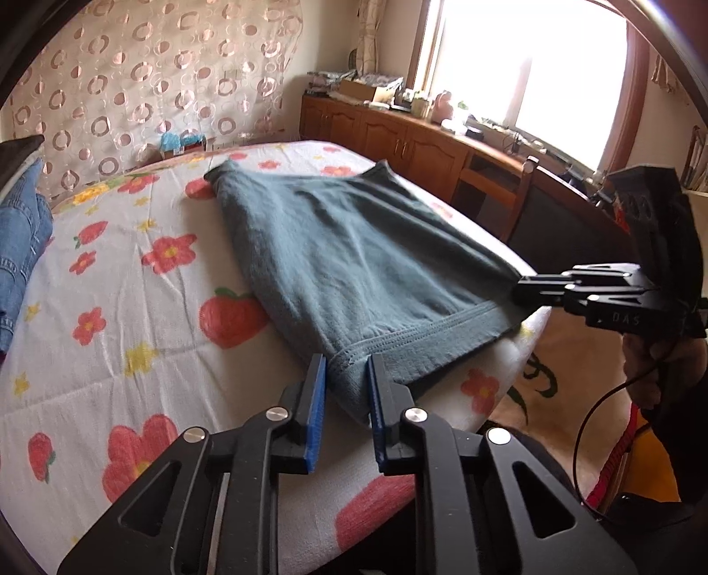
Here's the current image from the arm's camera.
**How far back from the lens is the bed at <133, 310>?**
Estimated at 146mm.

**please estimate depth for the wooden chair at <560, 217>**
Depth: 509mm.

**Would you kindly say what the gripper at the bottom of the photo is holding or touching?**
The edge of a blue-grey cloth garment.

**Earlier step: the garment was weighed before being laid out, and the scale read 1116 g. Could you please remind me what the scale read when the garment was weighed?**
The scale read 1116 g.

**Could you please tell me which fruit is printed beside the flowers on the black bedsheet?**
The sheet is white, with strawberries.

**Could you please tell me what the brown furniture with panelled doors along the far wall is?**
It is a wooden cabinet with clutter on top.

